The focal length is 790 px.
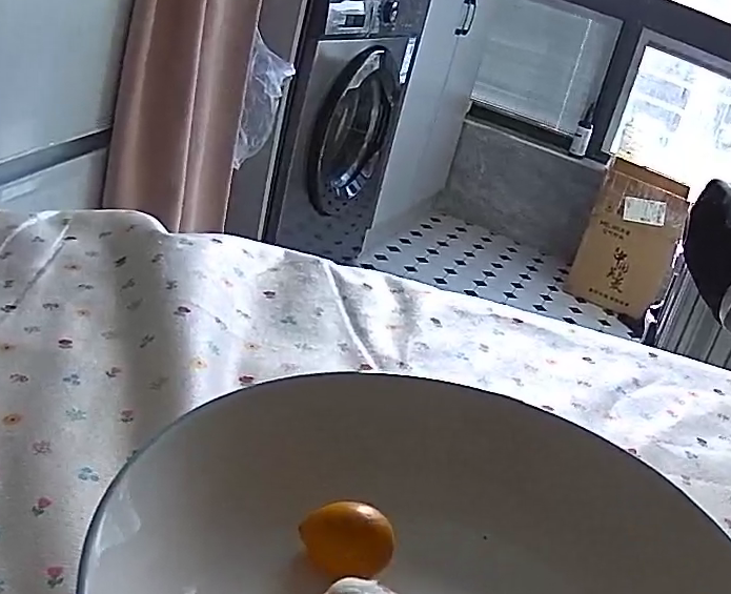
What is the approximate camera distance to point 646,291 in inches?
89.19

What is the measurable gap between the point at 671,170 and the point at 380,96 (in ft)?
3.906

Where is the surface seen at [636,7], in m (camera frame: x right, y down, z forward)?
(0.883, -1.009, 2.414)

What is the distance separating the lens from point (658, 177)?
235.4cm

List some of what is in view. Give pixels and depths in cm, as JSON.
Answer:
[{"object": "small kumquat", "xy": [349, 537], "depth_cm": 22.2}, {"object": "white plate", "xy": [221, 467], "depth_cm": 22.8}]

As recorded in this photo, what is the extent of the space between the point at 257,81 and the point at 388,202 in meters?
0.939

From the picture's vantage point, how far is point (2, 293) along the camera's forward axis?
34.6 cm

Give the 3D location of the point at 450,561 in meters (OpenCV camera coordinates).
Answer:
(0.027, 0.085, 0.241)

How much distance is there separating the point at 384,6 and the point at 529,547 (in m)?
1.673

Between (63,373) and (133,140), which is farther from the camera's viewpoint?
(133,140)

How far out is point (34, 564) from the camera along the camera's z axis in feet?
0.686

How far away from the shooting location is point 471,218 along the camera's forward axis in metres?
2.753

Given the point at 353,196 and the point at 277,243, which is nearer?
the point at 277,243

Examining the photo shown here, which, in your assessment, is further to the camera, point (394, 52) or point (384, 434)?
point (394, 52)

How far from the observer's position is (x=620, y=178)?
2262 mm

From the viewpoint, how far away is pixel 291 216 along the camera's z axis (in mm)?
1733

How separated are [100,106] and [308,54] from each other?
1.877 ft

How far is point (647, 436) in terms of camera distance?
356mm
